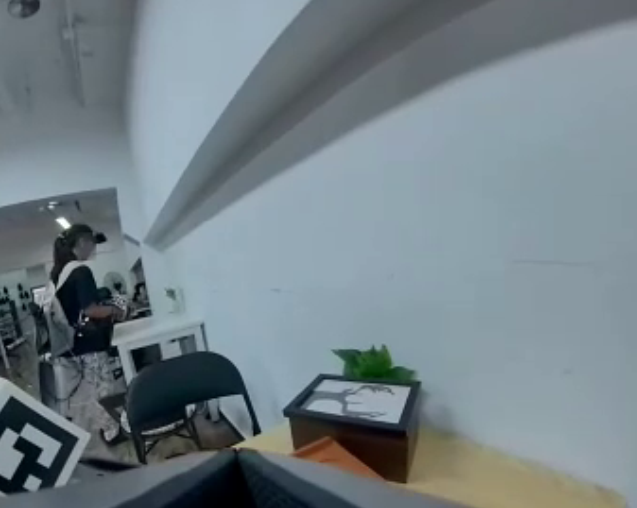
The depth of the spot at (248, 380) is 1251 millimeters.
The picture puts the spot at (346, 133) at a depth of 633 millimeters.
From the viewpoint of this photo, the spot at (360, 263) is 647 millimeters away.
